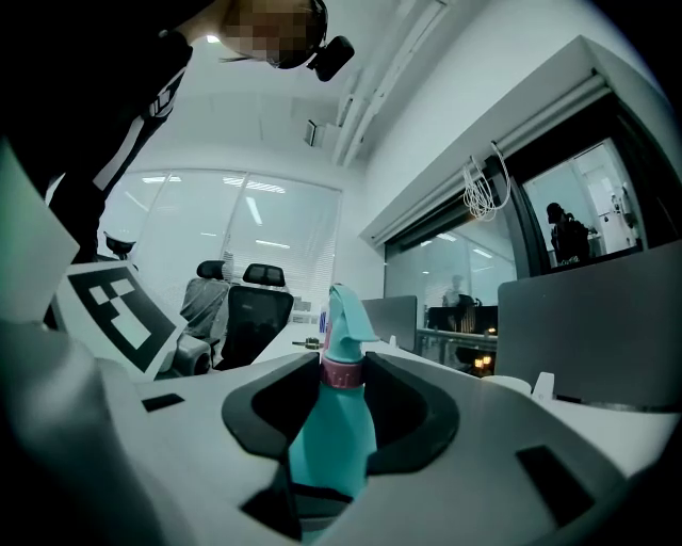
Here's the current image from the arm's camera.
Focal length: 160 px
Checking point (364,165) against the pink collar seen at (341,370), the one with less depth is the pink collar seen at (341,370).
Point (361,206) lies at roughly 185 centimeters from the camera.
Of point (255,286) and point (323,148), the shallower in depth is point (255,286).
